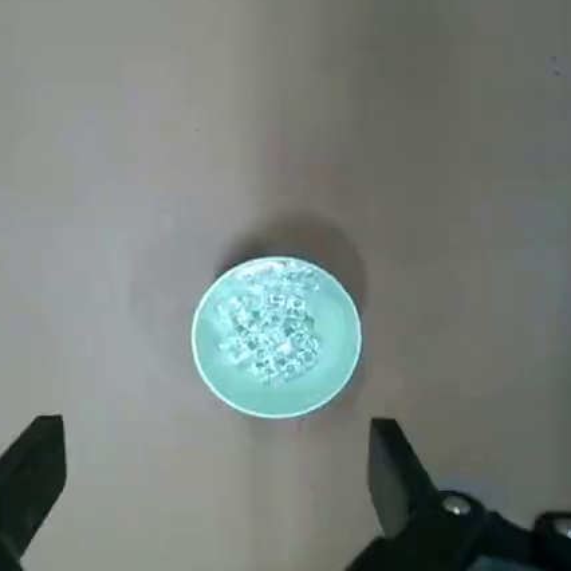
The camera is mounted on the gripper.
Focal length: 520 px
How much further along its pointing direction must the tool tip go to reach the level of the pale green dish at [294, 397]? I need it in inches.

10.6 in

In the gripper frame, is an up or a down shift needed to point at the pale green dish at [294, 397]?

Down

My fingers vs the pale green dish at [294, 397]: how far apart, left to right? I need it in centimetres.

Right 4.3 cm

